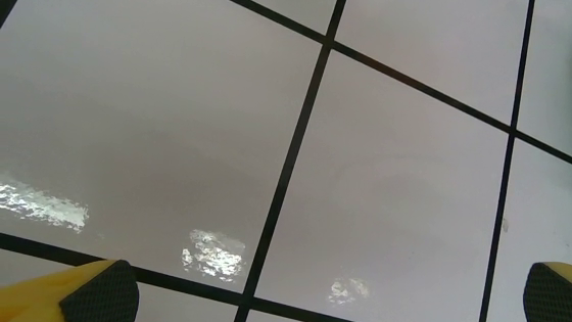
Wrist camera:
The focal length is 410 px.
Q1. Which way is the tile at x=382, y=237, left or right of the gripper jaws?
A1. right

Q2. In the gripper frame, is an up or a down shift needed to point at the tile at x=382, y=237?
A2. down

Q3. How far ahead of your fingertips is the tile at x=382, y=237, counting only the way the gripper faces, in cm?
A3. 5.3

